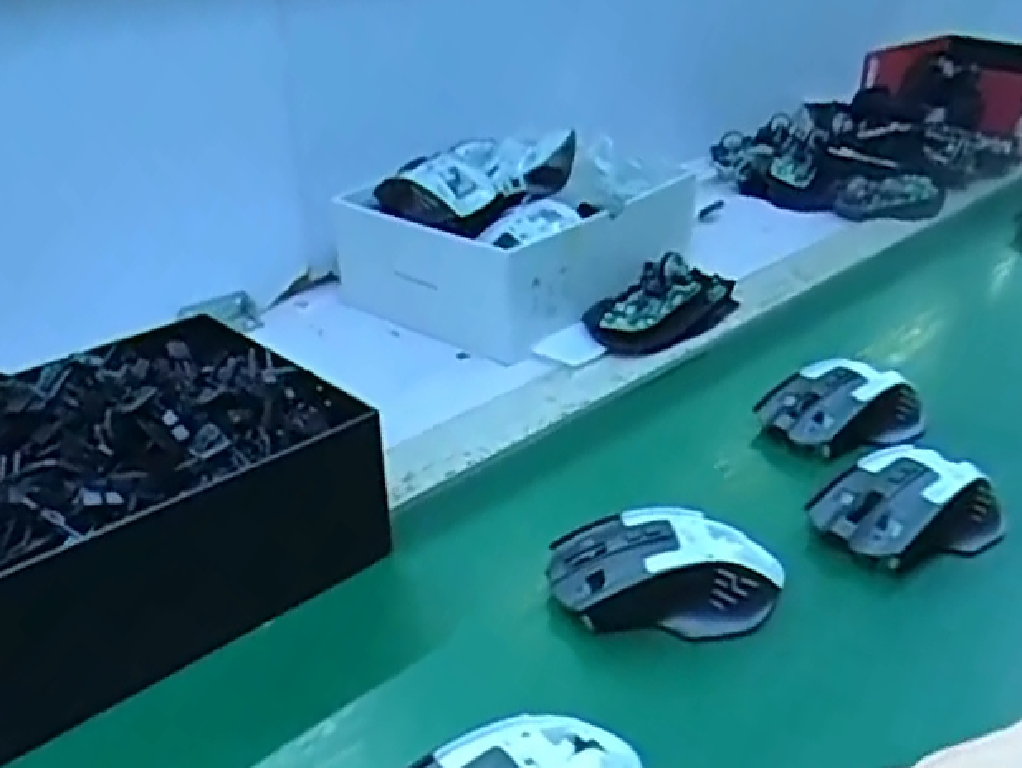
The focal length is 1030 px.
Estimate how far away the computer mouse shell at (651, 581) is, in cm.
50.8
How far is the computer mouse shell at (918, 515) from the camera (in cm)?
54.6
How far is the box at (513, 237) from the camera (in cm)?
85.4
